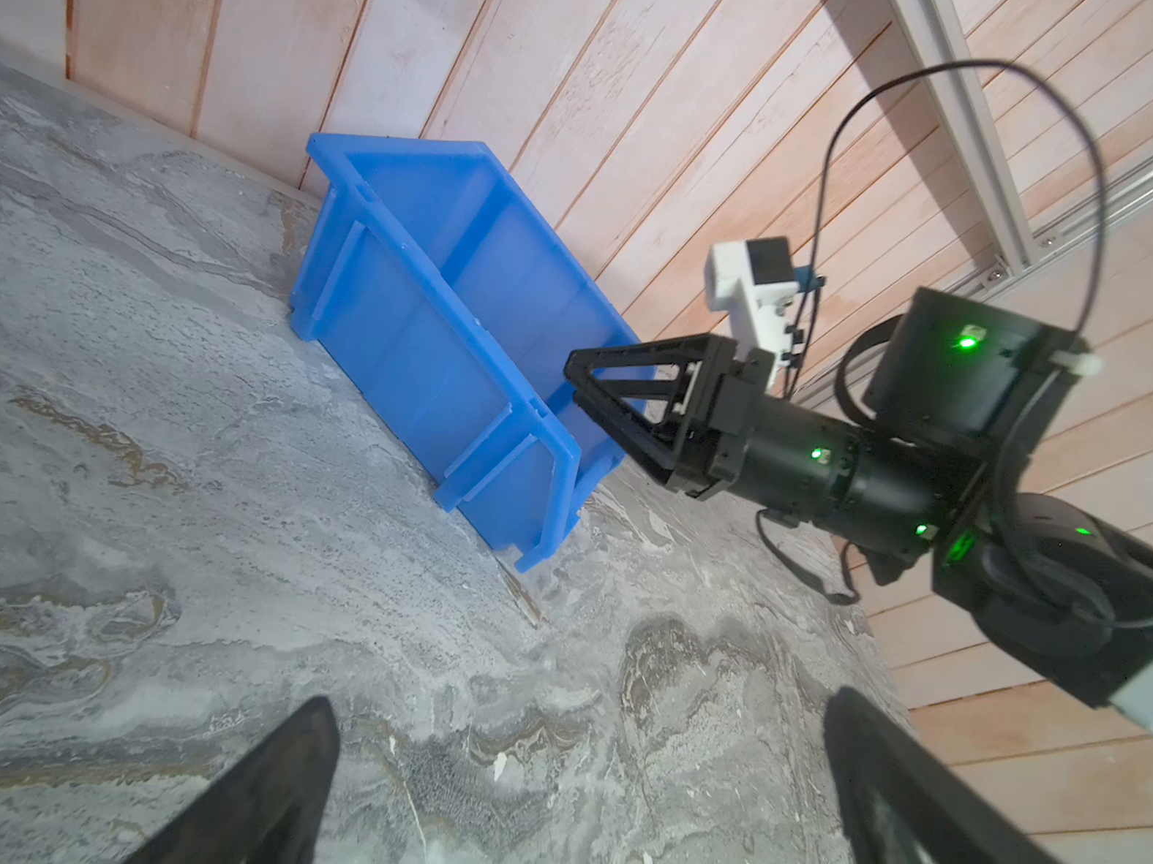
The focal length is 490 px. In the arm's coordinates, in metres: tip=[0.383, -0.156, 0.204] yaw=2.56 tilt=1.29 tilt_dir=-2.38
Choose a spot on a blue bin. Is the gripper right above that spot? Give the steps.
Blue bin: at (445, 299)
Spot straight below the gripper: (299, 832)
Gap right in the picture ≈ -0.030 m, ignoring height (the point only appears right of the landing spot because of the viewpoint)
Gap up in the picture ≈ 0.193 m
Picture right, in the arm's axes = (cos(yaw), sin(yaw)) = (cos(2.56), sin(2.56)) = (-0.836, 0.549)
Picture up, in the arm's axes = (-sin(yaw), cos(yaw)) = (-0.549, -0.836)
Move = gap right × picture right + gap up × picture up = -0.030 × (-0.836, 0.549) + 0.193 × (-0.549, -0.836) = (-0.081, -0.178) m
Goal = tip + move = (0.383, -0.156) + (-0.081, -0.178) = (0.302, -0.334) m
Length of the move = √((-0.081)² + (-0.178)²) = 0.196 m
Lined up (within 0.02 m)? 0.196 ≥ 0.02, so no
